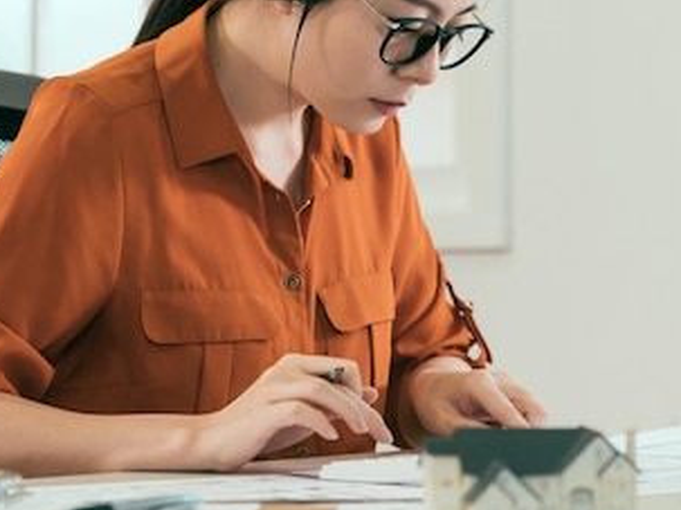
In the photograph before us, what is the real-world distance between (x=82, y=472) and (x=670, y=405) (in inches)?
50.8

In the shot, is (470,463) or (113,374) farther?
(113,374)

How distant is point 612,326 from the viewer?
8.81ft

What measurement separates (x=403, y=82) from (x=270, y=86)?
0.15 m

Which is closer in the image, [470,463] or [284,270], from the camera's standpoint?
[470,463]

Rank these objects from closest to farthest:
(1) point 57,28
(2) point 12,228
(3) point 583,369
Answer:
(2) point 12,228, (3) point 583,369, (1) point 57,28

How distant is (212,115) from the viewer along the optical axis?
177cm

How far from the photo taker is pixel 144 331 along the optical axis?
1705 mm

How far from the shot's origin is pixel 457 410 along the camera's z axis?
177cm

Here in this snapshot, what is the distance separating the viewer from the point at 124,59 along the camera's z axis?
1803mm

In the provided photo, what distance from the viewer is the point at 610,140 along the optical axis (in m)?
2.69

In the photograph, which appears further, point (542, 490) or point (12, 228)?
point (12, 228)

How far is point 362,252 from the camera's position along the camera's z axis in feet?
6.34

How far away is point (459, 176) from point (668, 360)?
488 mm

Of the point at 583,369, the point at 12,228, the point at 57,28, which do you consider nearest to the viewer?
the point at 12,228

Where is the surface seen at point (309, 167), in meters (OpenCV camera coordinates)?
(-0.03, -0.09, 1.89)

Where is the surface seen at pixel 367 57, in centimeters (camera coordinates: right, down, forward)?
(2, -18, 176)

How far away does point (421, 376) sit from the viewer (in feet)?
6.10

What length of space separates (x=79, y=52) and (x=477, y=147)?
1.12 m

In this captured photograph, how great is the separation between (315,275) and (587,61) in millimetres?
987

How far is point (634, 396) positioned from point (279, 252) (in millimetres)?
967

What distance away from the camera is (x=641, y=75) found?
2649 millimetres

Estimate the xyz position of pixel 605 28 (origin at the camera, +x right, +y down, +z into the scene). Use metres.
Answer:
(0.37, -0.32, 2.69)
